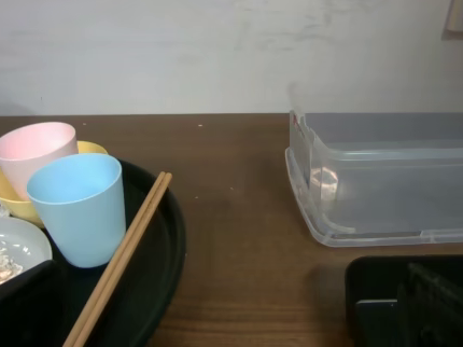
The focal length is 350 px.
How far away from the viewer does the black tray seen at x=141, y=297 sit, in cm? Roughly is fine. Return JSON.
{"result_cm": 29}
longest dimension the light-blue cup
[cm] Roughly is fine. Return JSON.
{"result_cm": 10}
